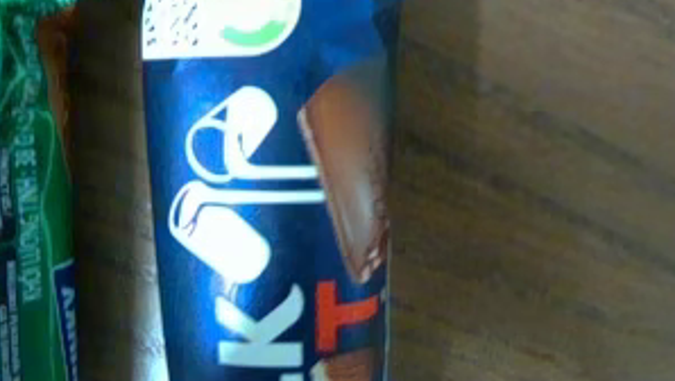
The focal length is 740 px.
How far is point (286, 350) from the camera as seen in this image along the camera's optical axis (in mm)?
83

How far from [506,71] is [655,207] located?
29mm

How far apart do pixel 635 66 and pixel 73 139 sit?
0.078 m

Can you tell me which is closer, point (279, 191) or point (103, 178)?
point (279, 191)

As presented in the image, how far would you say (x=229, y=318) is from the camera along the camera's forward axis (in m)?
0.083

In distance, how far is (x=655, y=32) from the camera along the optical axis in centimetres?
9.8

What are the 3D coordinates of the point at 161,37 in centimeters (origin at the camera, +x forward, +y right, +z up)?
(8.2, -1.9, 1.6)

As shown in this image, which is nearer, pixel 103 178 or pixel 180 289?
pixel 180 289

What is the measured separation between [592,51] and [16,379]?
8.5cm

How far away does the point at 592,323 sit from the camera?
103 millimetres

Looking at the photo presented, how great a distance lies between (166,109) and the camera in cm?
8.2

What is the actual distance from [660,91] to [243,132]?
5.8cm

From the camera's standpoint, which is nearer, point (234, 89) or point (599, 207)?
point (234, 89)

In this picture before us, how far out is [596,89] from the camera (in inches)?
3.91

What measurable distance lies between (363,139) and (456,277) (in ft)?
0.103

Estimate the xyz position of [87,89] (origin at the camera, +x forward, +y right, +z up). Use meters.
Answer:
(0.105, -0.034, 0.014)

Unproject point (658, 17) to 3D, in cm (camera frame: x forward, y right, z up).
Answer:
(9.8, 4.4, 2.4)

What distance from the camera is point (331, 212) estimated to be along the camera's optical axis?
0.081 metres

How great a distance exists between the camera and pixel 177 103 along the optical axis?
0.081 m

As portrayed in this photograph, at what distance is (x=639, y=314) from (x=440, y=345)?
0.029m

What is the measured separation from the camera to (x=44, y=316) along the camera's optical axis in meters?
0.095
